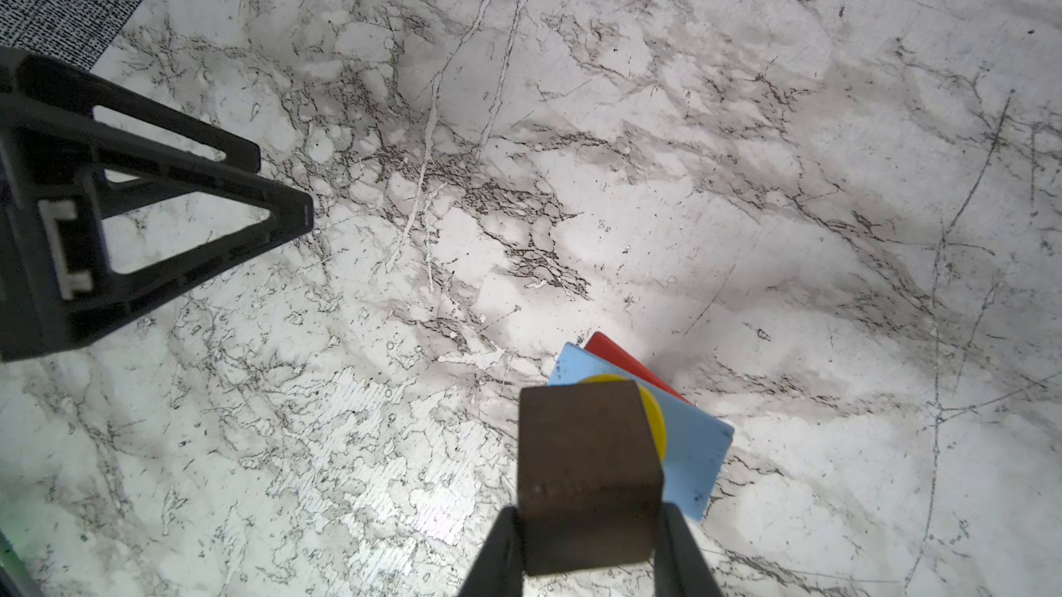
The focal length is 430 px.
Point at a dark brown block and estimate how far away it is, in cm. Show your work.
Position in the image: (590, 480)
Opposite edges: (516, 482), (661, 472)
Size in pixels = √((661 - 516)² + (482 - 472)²) = 145 px
Physical size ≈ 3.0 cm
Depth = focal length × physical size / size in pixels = 430 × 3.0 / 145 = 8.9 cm
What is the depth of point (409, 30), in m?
0.363
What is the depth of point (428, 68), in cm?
35.1
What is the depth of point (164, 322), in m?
0.344
